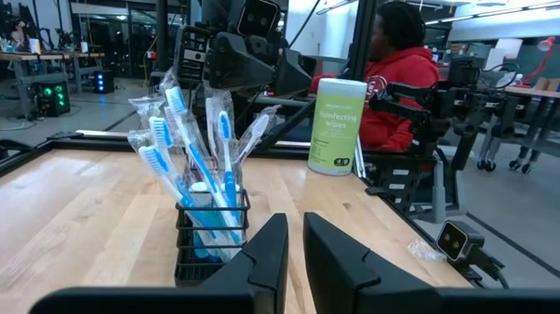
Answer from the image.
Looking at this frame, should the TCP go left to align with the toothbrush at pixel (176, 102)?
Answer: Yes.
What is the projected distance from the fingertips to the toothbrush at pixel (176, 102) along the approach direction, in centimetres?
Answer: 20.8 centimetres ahead.
